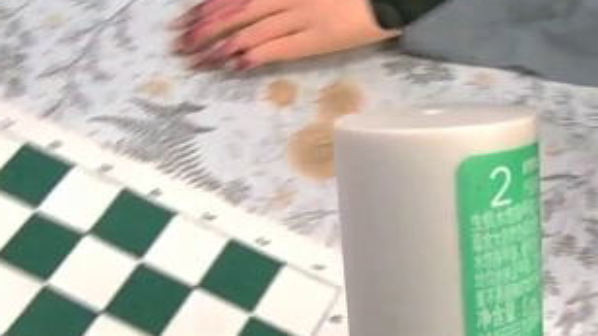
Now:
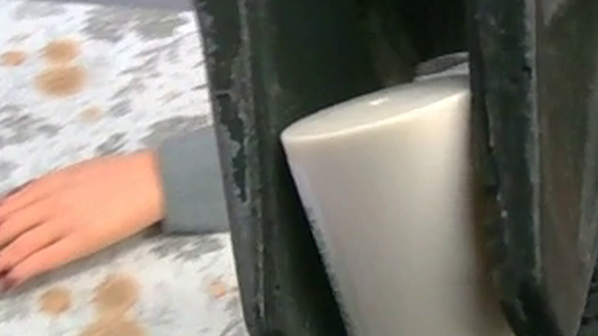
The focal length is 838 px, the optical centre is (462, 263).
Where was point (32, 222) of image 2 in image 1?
[276, 8]
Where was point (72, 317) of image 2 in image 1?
[294, 113]
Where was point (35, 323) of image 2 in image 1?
[259, 110]
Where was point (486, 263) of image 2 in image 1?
moved
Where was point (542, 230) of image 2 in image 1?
moved
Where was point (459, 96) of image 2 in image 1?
moved
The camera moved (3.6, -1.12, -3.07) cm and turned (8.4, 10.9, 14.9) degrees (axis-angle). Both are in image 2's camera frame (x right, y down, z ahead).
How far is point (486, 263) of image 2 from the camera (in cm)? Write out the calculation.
Match in image 1: it moved, so can't triangulate
Estimated depth ≈ 9.1 cm
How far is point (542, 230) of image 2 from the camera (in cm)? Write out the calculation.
Match in image 1: it moved, so can't triangulate
Estimated depth ≈ 8.3 cm
